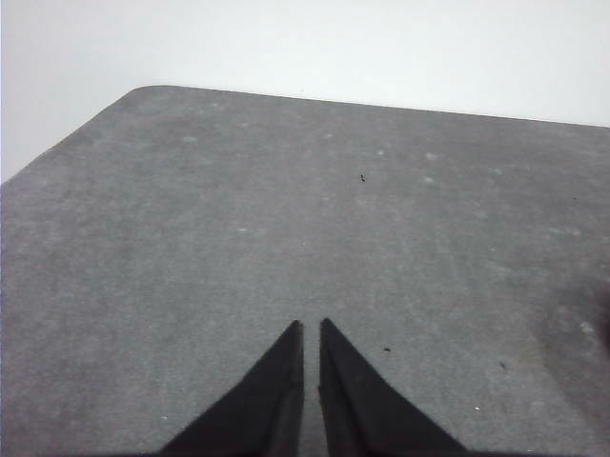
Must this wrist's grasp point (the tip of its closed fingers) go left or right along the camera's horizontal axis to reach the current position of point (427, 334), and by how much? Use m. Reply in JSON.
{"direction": "right", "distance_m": 0.076}

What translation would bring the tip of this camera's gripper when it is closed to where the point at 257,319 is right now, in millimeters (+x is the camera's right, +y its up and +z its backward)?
(-37, -31, -166)

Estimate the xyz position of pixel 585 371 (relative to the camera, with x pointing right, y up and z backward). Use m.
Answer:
(0.173, -0.091, -0.275)

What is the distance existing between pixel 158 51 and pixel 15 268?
0.473 meters

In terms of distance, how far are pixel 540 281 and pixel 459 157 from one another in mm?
250

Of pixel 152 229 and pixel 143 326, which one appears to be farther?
pixel 152 229

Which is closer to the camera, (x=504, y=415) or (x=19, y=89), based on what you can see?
(x=504, y=415)

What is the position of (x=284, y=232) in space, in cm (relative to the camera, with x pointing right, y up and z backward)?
(-2.4, -0.3, -37.9)

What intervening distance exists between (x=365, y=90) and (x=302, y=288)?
485mm

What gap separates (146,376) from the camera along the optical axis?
24.5 centimetres

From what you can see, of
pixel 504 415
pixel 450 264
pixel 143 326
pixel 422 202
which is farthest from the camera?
pixel 422 202

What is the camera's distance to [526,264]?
1.217 feet

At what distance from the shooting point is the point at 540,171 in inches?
21.43

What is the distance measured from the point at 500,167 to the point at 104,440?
0.508 m

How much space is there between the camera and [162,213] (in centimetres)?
38.7

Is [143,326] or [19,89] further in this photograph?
[19,89]

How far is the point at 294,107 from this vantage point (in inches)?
26.78

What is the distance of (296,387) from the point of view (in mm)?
103

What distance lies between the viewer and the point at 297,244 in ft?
1.204

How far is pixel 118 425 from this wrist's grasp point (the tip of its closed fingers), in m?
0.155

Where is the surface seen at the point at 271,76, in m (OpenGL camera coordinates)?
(-0.066, 0.246, -0.698)

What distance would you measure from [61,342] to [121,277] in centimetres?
6.3

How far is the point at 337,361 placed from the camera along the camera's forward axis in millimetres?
96

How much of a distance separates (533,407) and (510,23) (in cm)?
59.4

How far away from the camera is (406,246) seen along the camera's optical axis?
0.379 meters

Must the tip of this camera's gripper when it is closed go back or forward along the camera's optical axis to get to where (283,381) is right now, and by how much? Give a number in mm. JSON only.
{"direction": "back", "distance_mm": 35}

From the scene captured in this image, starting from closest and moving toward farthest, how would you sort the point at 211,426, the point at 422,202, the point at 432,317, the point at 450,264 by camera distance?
the point at 211,426
the point at 432,317
the point at 450,264
the point at 422,202
